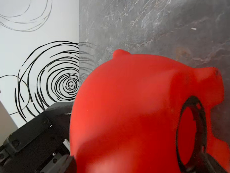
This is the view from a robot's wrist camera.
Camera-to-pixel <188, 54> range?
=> 0.147 m.
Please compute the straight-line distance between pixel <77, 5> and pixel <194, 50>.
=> 0.583 m.
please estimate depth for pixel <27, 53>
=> 0.599 m.
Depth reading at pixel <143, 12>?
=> 0.211 m.
